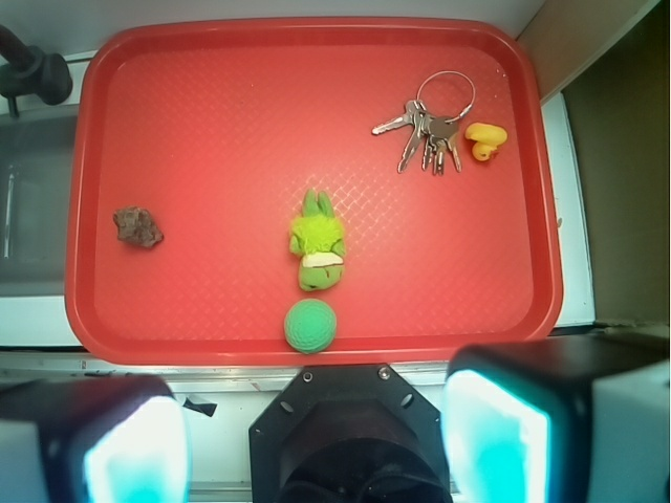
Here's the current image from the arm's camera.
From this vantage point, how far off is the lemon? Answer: I can't see the lemon here.
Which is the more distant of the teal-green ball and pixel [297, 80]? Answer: Pixel [297, 80]
